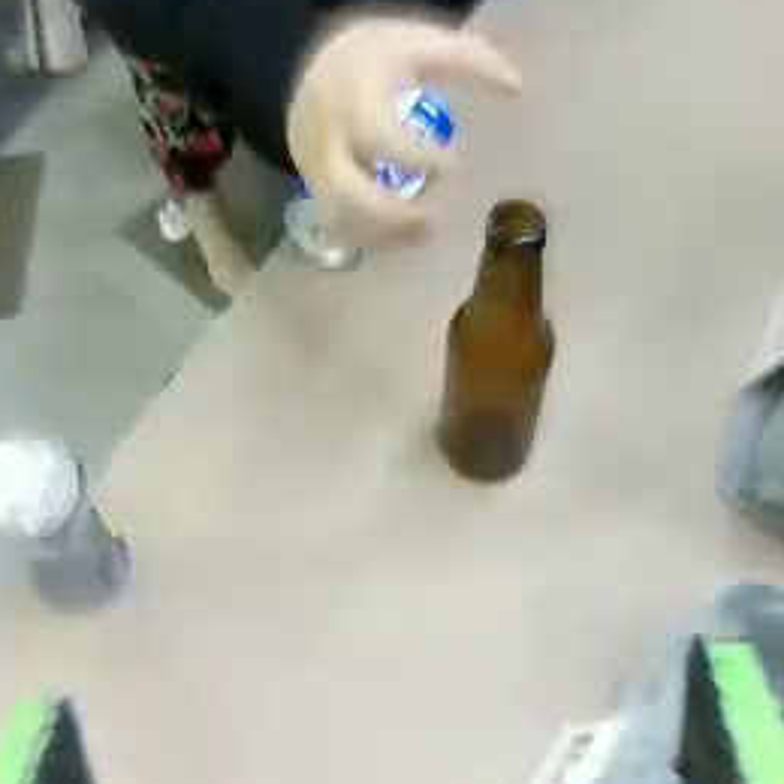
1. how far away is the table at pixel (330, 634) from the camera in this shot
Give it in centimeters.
55.4 cm.
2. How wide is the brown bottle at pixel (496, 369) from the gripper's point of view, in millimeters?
50 mm.
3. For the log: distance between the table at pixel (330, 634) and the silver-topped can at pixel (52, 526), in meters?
0.158 m.
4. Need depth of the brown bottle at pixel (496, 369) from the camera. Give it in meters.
0.514 m.
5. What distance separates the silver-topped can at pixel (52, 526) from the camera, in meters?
0.481 m.
